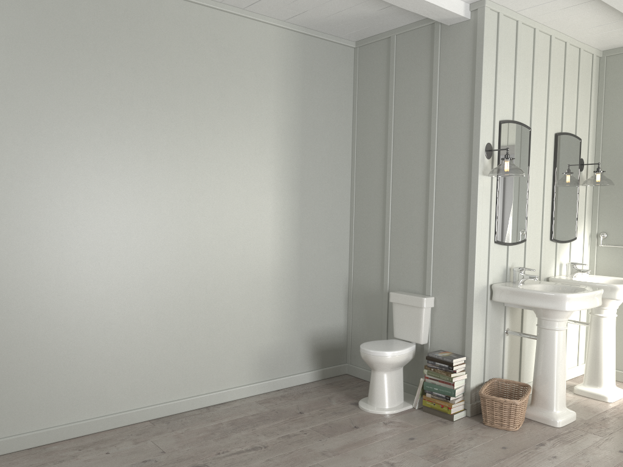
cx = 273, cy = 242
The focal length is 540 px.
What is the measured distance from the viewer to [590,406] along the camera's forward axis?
3907mm

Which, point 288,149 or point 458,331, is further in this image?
point 288,149

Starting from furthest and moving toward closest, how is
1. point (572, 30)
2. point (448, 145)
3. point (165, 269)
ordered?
point (572, 30) > point (448, 145) > point (165, 269)

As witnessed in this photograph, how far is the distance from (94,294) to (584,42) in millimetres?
4207

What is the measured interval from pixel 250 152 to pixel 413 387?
6.94ft

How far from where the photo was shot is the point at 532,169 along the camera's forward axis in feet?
13.0

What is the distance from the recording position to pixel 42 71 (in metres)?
3.00

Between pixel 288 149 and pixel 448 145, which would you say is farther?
pixel 288 149

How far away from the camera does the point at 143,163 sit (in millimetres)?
3387

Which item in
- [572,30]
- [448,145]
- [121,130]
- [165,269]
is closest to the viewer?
[121,130]

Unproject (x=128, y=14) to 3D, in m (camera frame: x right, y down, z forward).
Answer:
(-0.89, -1.39, 3.27)

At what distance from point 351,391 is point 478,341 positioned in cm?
103

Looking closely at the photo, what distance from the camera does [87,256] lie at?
3.20 meters

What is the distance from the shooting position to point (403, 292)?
405 centimetres

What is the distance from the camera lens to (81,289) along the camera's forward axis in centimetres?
319

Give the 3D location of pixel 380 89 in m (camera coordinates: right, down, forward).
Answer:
(0.84, -1.20, 4.24)

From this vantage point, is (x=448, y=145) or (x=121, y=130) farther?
(x=448, y=145)

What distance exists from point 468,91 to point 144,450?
306 centimetres

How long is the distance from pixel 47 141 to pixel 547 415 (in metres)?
3.57

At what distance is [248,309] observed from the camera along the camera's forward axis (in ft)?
12.9

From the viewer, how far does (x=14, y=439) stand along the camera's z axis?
3.00m

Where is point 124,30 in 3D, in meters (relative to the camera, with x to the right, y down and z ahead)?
(-0.91, -1.29, 3.27)

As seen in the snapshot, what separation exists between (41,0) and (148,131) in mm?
909
